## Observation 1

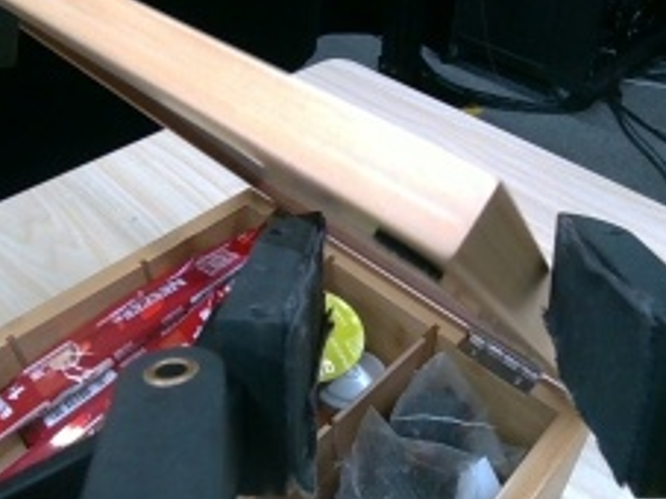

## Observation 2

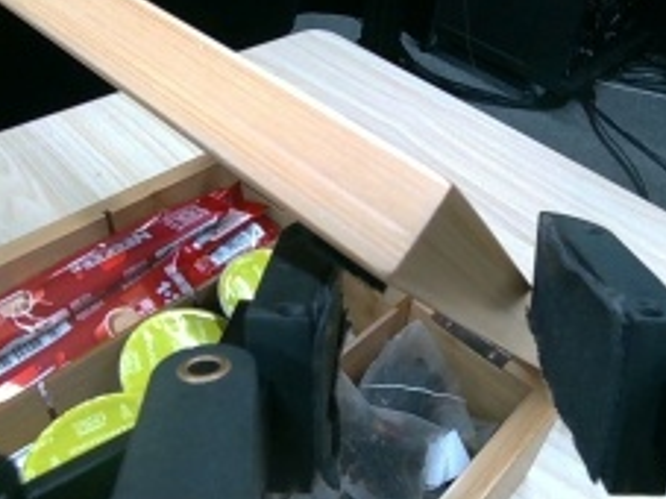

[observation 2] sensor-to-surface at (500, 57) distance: 6 feet
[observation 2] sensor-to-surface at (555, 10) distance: 5 feet
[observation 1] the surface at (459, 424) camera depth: 1 foot
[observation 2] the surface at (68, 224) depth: 1 foot
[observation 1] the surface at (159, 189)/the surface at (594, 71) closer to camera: the surface at (159, 189)
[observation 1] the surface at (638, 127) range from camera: 6 feet
